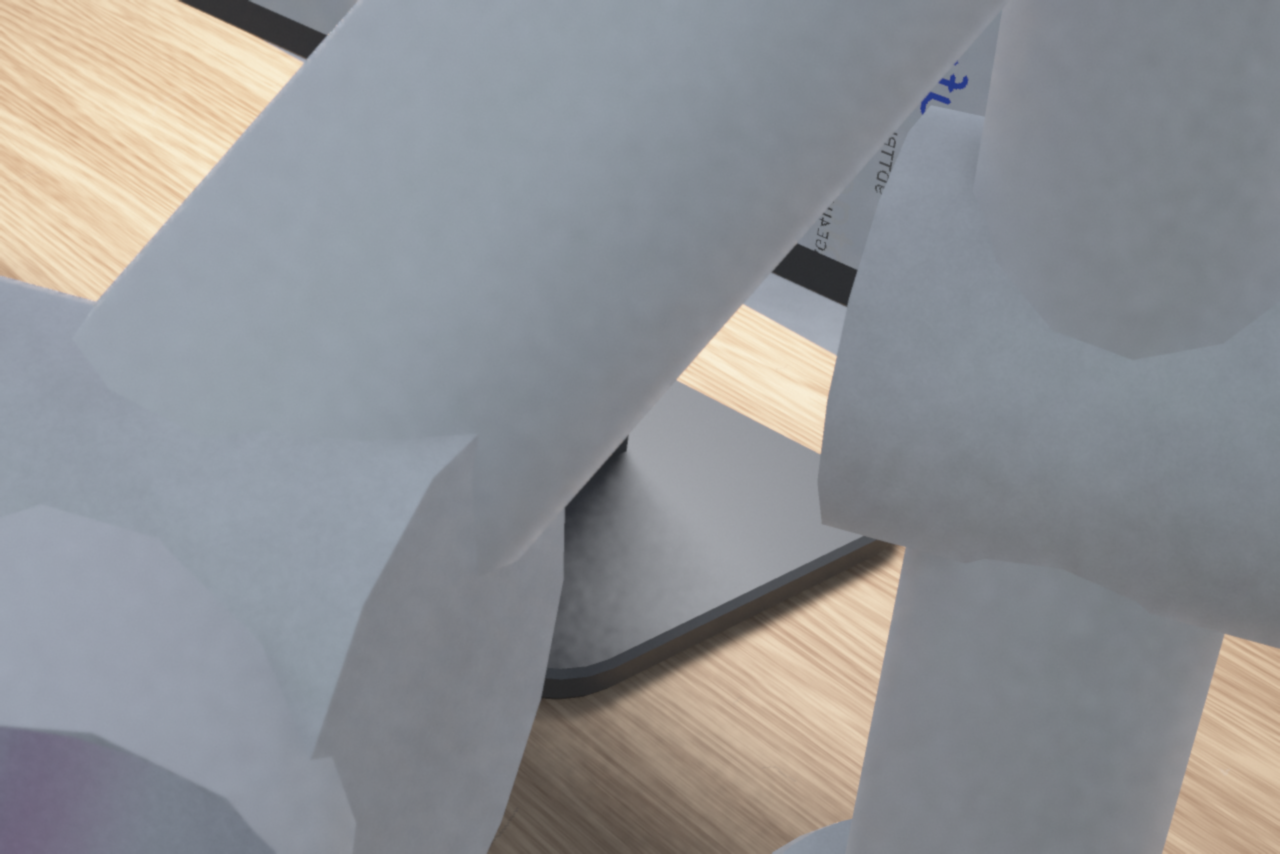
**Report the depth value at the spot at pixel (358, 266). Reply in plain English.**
Estimated at 232 millimeters.

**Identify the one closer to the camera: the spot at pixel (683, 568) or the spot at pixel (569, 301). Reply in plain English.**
The closer one is the spot at pixel (569, 301).

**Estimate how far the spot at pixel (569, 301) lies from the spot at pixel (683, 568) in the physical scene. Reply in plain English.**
My estimate is 376 millimeters.

